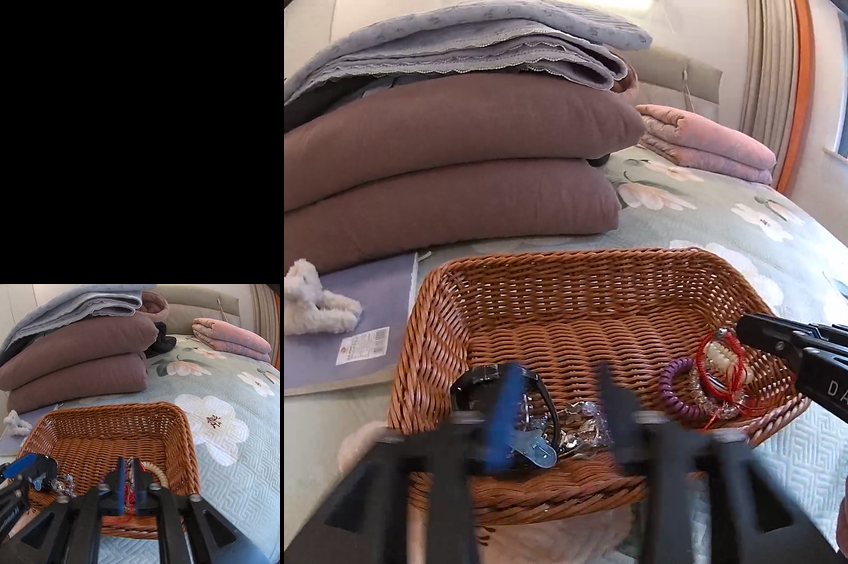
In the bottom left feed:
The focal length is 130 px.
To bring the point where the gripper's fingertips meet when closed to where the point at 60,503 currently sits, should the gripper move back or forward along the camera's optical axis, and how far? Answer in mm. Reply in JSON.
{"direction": "back", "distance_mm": 71}

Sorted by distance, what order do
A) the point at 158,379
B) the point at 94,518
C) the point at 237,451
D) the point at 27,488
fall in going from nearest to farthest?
the point at 94,518
the point at 27,488
the point at 237,451
the point at 158,379

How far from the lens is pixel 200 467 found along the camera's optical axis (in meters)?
0.190

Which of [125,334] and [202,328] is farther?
[202,328]

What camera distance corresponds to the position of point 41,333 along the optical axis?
0.288 metres

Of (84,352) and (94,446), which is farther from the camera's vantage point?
(84,352)

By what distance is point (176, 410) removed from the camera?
0.197 meters

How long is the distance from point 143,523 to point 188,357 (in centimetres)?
67.1

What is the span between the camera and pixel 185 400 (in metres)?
0.315

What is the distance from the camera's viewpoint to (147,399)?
0.335 meters

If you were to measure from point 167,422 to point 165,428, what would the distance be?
0.038 feet

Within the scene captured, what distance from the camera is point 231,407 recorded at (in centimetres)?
28.1

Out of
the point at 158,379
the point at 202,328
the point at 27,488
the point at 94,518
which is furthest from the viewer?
the point at 202,328

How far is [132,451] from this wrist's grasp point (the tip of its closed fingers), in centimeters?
8.5

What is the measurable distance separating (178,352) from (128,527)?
2.469 feet

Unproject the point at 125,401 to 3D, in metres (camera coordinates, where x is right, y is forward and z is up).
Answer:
(-0.036, 0.337, 0.058)

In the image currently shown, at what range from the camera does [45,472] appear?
0.492 feet

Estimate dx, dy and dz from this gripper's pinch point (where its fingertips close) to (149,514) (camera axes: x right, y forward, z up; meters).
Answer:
(0.017, -0.061, -0.015)

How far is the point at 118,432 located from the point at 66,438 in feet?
0.399

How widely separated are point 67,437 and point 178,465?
0.229 meters

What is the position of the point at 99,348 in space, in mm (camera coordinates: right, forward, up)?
(-97, 287, 192)

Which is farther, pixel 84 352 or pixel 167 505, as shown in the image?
pixel 84 352

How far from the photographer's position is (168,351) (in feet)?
2.085

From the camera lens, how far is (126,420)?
8.88 inches

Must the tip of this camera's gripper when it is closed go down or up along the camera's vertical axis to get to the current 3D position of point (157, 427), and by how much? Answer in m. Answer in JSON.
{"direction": "up", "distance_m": 0.035}

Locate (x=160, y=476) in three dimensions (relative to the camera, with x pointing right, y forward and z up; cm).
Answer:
(2.9, 16.8, -7.0)

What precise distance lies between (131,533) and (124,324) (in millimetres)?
386
